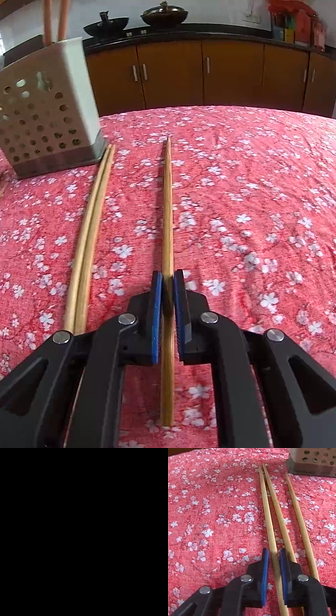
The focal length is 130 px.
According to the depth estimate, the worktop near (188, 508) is 171 millimetres from the camera.
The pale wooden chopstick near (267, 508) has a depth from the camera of 159 millimetres.
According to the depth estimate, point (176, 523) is 158 millimetres from the camera.
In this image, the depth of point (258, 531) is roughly 148 millimetres.
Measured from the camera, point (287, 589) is 73 millimetres away.
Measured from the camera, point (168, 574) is 121 millimetres away.
